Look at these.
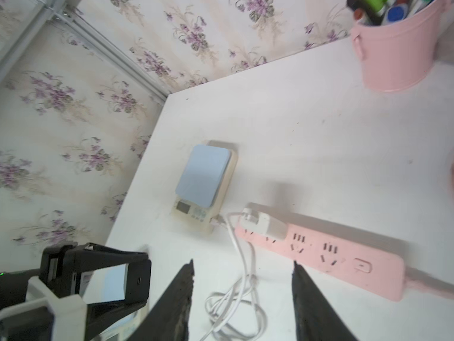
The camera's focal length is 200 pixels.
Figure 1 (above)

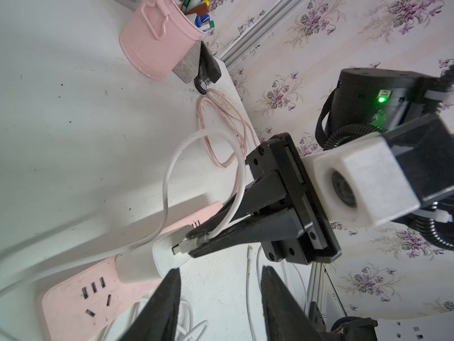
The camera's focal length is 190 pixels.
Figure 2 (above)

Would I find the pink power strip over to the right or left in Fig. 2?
Left.

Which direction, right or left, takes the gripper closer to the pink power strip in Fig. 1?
Right.

